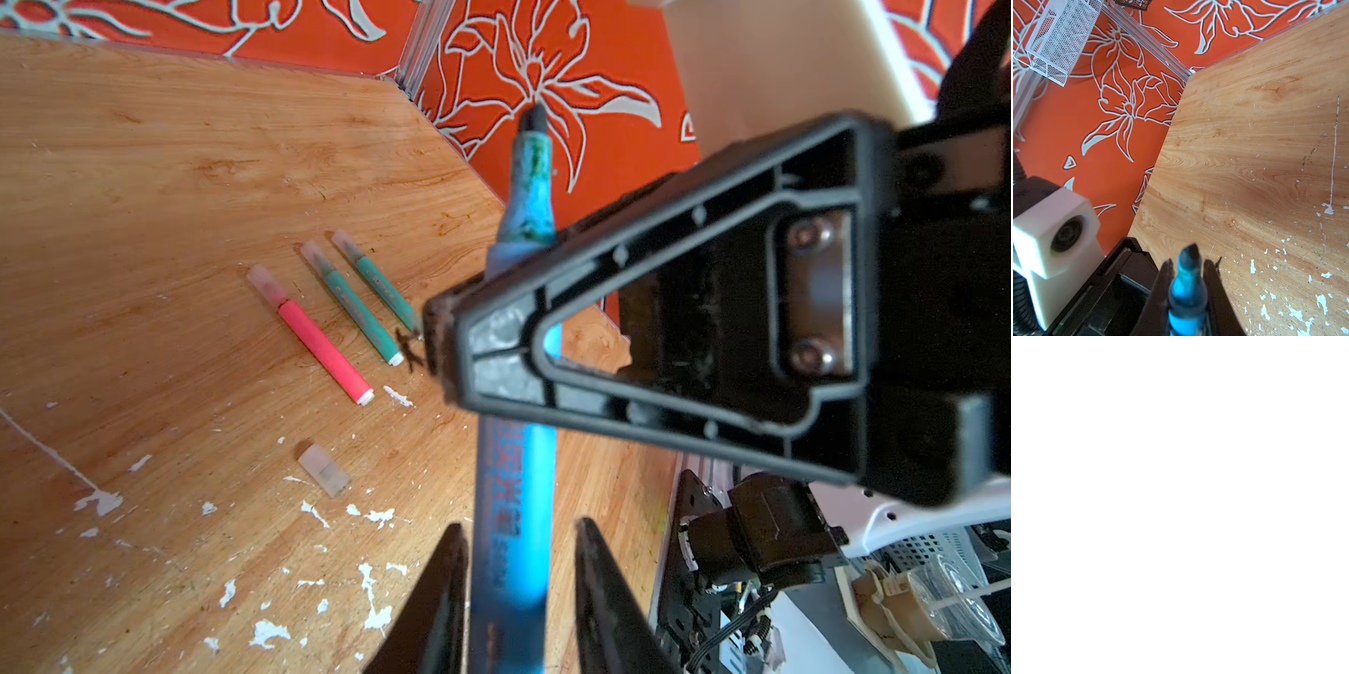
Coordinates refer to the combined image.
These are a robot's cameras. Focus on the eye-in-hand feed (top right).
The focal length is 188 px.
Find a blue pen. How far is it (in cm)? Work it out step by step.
Location: (1187, 290)
Opposite edges: (1168, 292), (1206, 289)
Apparent size = √((1206 - 1168)² + (292 - 289)²) = 38 px
Real size ≈ 1.4 cm
Depth = focal length × real size / apparent size = 188 × 1.4 / 38 = 6.9 cm
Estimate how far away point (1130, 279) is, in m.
0.139
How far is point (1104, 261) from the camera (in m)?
0.150
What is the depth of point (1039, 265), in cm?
8.6
